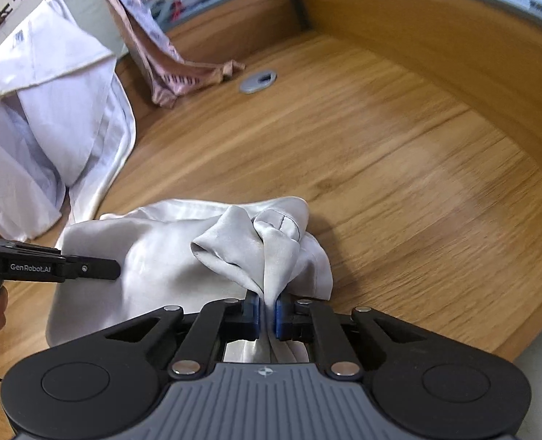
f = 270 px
Q: Tell me the distance from the camera to point x=254, y=187. Measure in mm.
A: 270mm
Q: Please verify whether the lens is less than 660mm from point x=369, y=73.
A: yes
Q: Which is at a greater distance from the camera, point x=346, y=72 or point x=372, y=170?
A: point x=346, y=72
Q: Can you tell if point x=369, y=288 is more than 73mm away from the camera?
A: yes
Q: Identify whichever of point x=252, y=147 and point x=102, y=121 lies farther from the camera.
A: point x=102, y=121
